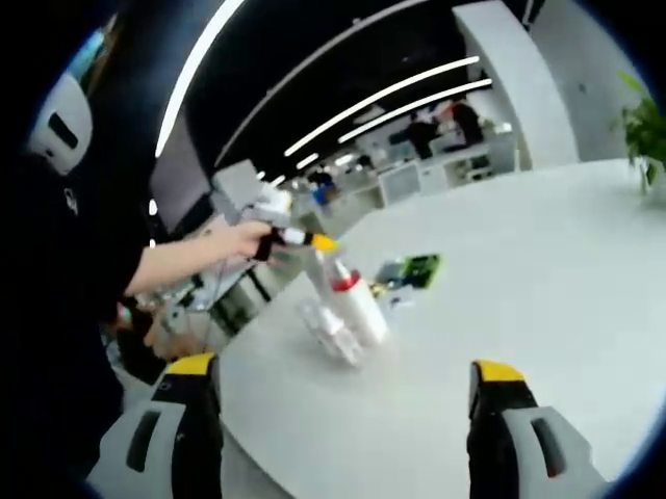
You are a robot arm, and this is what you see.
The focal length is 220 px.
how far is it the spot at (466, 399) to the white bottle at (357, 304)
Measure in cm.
approx 19.3 centimetres

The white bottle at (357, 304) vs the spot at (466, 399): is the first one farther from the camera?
yes

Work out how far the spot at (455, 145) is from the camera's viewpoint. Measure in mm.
Looks like 2677 millimetres.

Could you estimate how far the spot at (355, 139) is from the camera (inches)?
189.4 inches from the camera.

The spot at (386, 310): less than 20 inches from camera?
yes

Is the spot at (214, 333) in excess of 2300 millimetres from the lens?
no

